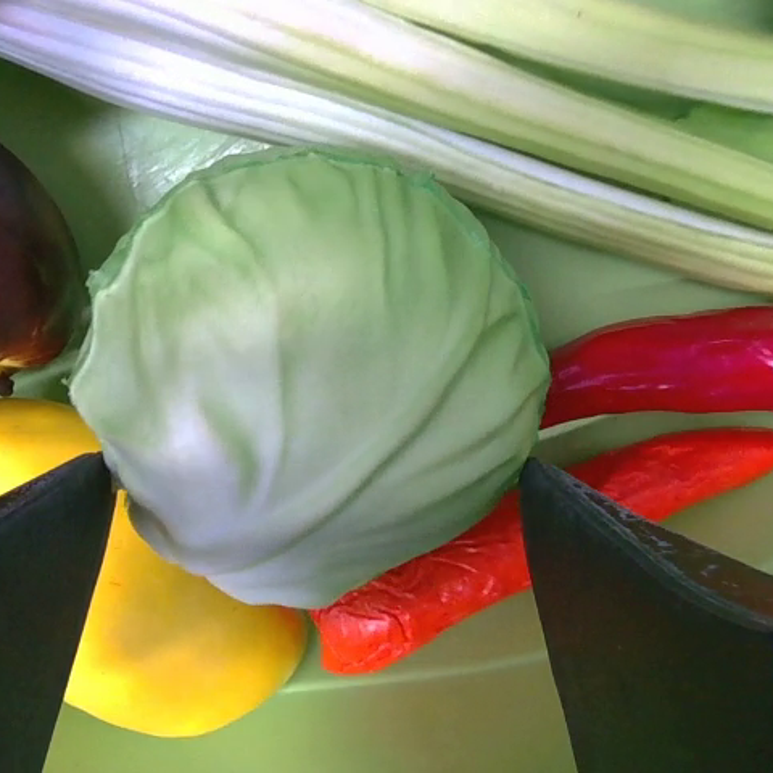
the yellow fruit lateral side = left
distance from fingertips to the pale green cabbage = 4.1 centimetres
